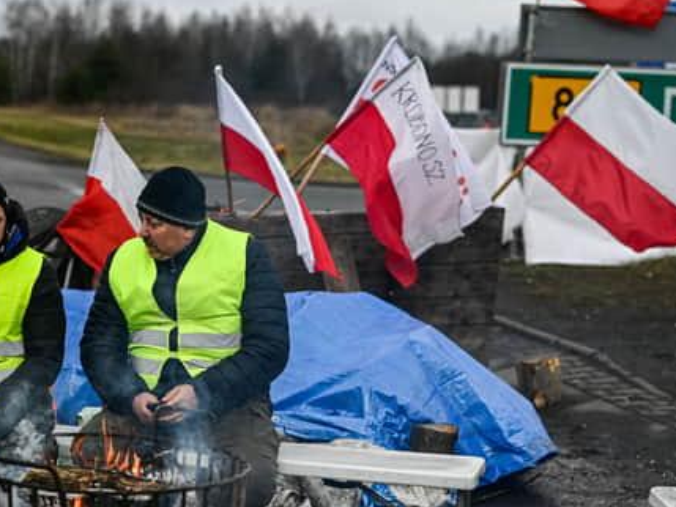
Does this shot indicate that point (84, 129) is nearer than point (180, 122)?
Yes

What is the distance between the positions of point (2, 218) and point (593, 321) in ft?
26.6

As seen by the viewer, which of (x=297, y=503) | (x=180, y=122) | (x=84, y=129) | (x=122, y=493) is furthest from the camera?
(x=180, y=122)

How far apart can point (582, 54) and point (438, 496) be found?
10347 millimetres

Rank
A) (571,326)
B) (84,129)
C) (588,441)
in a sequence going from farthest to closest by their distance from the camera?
(84,129) > (571,326) > (588,441)

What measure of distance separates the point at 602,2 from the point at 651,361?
6.09 meters

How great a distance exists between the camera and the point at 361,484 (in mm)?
6435

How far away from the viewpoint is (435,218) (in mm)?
8664

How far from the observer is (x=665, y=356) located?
11.0m

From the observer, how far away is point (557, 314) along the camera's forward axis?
42.2 feet

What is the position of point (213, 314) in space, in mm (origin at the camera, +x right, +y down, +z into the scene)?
(-457, 223, 5271)

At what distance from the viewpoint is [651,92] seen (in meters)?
15.4

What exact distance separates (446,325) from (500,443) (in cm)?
245

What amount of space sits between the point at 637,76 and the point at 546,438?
8854mm

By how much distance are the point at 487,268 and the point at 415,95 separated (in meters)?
1.54

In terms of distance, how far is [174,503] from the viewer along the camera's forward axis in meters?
4.42

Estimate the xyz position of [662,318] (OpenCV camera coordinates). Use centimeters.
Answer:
(286, 58, 1266)

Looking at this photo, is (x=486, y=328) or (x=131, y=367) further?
(x=486, y=328)

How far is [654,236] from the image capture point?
8879 millimetres

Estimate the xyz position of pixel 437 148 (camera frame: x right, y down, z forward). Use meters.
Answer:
(0.59, -0.62, 8.53)

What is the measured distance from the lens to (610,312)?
13.0 metres

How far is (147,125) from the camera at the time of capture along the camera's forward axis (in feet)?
211
